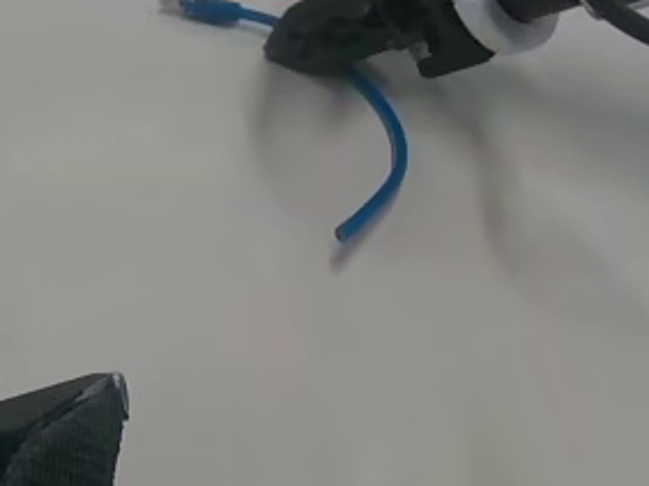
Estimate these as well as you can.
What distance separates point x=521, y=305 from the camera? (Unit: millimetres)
That's 246 mm.
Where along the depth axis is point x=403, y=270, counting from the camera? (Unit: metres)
Roughly 0.259 m from the viewpoint.
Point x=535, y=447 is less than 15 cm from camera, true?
Nope.
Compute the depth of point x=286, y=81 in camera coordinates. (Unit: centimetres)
Around 34.2 cm.
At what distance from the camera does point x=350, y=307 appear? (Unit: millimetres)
Around 247 mm.
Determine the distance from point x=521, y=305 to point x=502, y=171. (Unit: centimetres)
6.3 cm or so.
